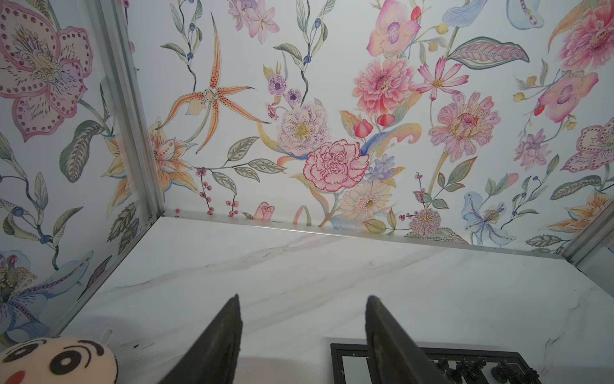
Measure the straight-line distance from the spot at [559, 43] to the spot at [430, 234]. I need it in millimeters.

462 millimeters

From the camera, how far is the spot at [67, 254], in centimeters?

36.2 centimeters

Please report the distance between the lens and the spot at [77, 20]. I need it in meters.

0.333 meters

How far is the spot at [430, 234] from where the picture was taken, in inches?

24.9 inches

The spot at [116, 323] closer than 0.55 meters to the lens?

yes

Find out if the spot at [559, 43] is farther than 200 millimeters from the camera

yes

